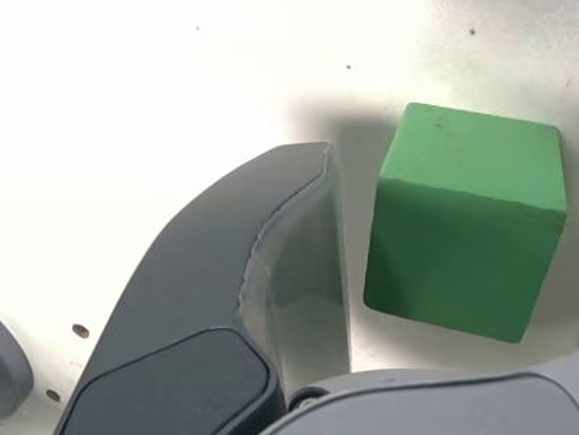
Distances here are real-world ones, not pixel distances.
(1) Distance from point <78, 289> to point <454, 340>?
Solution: around 15.7 cm
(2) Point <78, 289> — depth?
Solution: around 24.8 cm
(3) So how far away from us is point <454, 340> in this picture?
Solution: around 19.4 cm
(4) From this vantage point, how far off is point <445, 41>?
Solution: around 13.8 cm
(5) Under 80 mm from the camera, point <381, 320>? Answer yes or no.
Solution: no
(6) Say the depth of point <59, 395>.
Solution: around 30.6 cm
